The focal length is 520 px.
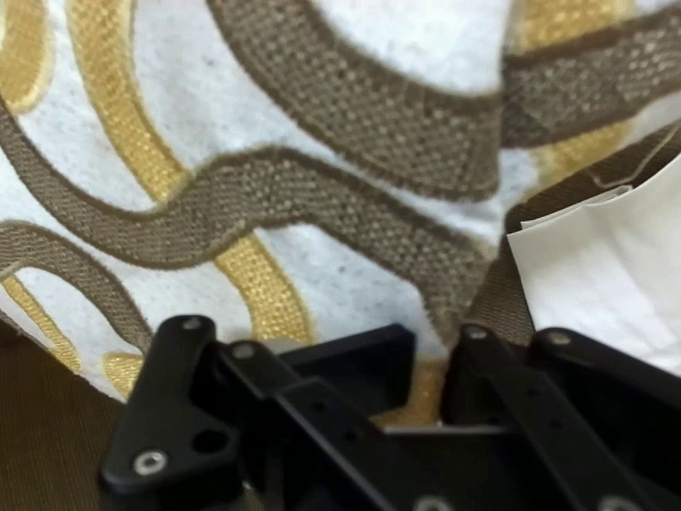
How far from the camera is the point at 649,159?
338 millimetres

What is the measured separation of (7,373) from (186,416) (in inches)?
23.44

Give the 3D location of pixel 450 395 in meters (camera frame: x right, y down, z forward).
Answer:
(0.026, 0.034, 0.128)

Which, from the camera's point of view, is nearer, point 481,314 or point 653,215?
point 653,215

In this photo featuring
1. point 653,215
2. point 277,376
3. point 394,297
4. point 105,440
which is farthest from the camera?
point 105,440

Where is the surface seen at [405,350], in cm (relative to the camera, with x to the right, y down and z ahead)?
(1.5, 2.3, 12.5)

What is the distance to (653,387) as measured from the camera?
0.360 feet

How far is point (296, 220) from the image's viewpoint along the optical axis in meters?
0.128

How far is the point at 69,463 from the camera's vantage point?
0.511m

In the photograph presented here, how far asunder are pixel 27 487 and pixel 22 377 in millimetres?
128

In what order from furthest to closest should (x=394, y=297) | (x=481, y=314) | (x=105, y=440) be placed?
(x=105, y=440) → (x=481, y=314) → (x=394, y=297)

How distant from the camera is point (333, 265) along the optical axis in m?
0.130

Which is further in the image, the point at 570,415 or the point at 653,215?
the point at 653,215

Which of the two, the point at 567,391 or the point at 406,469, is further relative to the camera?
the point at 567,391

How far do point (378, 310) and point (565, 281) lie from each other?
0.975ft

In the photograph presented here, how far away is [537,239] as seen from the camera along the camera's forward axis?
0.378 m

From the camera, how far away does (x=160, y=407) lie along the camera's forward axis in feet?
0.313

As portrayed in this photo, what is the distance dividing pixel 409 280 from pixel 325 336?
32 millimetres

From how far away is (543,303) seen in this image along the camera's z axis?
1.316ft

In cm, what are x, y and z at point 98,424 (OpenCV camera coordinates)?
(-26.2, 18.4, 54.4)

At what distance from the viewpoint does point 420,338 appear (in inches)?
5.50

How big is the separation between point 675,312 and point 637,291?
0.034 meters

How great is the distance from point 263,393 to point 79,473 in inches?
20.23
